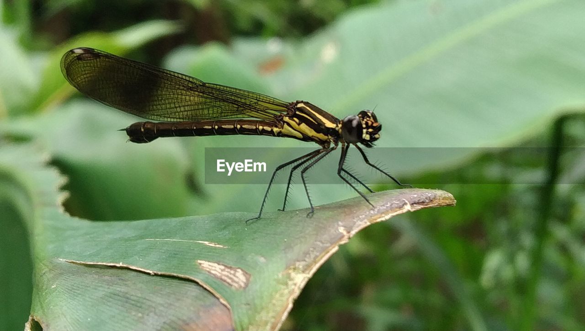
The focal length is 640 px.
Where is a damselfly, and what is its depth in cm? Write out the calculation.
Location: (217, 113)
Edges: (61, 68), (407, 185)
Apparent size = √((407 - 61)² + (185 - 68)²) = 365 px
True size ≈ 3.5 cm
Depth = focal length · true size / apparent size = 640 · 3.5 / 365 = 6.1 cm
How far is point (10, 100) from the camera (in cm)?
8.4
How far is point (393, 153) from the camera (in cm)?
6.4
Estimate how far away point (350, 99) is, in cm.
6.9
